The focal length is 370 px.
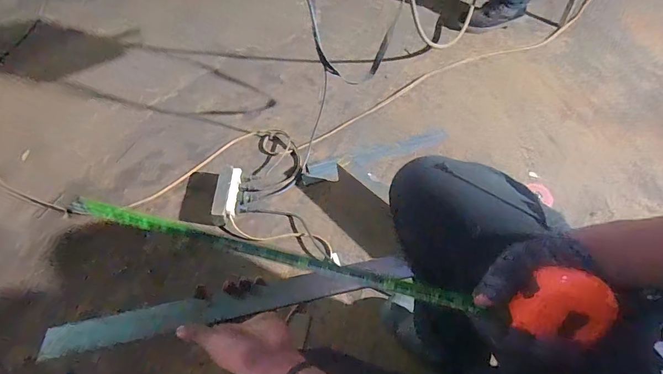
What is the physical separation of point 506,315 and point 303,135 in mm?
1024

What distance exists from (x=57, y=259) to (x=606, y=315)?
126.4 cm

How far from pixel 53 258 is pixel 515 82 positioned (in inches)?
65.16

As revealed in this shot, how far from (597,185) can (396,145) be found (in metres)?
0.614

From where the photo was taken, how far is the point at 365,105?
1380 millimetres

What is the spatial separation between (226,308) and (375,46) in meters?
1.357

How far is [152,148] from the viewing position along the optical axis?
130.4cm

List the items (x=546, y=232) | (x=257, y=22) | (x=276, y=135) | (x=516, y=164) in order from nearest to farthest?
(x=546, y=232), (x=516, y=164), (x=276, y=135), (x=257, y=22)

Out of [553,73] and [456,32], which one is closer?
[553,73]

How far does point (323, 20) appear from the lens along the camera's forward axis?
161.0cm

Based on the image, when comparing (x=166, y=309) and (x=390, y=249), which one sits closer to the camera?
(x=166, y=309)

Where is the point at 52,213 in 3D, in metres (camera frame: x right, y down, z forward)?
(-0.874, 0.084, 1.147)

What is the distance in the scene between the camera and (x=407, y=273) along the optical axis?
1.827 ft

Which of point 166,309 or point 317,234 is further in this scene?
point 317,234

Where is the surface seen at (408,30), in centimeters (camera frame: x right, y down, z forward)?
(34.3, -69.6, 162.5)

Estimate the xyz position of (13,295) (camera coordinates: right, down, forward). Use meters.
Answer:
(-0.847, 0.289, 0.975)

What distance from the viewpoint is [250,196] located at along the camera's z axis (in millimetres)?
1124

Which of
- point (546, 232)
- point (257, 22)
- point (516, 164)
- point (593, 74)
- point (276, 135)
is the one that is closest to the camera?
point (546, 232)

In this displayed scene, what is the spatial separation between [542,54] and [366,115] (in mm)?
816

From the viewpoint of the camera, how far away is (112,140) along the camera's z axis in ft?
4.376

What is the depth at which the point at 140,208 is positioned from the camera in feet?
3.732

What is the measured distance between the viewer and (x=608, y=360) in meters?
0.365

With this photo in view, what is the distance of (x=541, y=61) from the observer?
1480 mm
